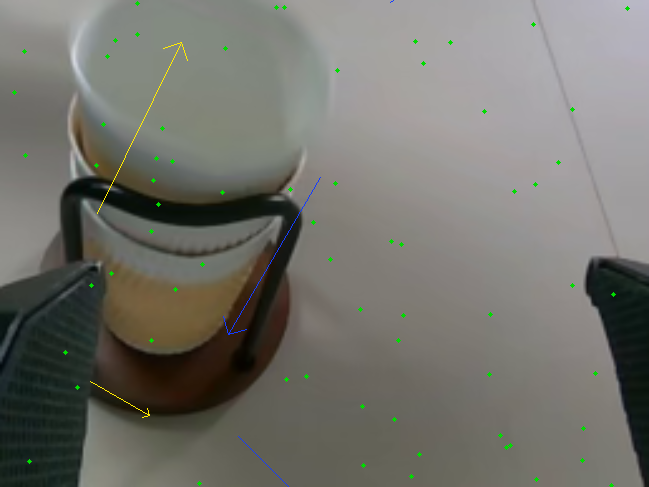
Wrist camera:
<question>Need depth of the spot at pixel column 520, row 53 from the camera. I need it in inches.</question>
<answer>18.4</answer>
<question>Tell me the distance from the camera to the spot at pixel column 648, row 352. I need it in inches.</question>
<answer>3.7</answer>
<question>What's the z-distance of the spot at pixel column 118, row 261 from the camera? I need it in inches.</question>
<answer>8.9</answer>
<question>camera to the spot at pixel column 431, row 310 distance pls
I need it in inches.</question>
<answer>13.7</answer>
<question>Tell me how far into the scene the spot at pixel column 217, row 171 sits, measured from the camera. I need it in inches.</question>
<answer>7.6</answer>
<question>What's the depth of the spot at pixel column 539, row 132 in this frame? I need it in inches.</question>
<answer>17.1</answer>
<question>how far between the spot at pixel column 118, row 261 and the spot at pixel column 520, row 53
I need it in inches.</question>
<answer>12.8</answer>
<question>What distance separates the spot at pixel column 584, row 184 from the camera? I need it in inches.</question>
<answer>16.6</answer>
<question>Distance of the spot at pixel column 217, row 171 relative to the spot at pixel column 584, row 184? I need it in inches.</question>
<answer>11.2</answer>
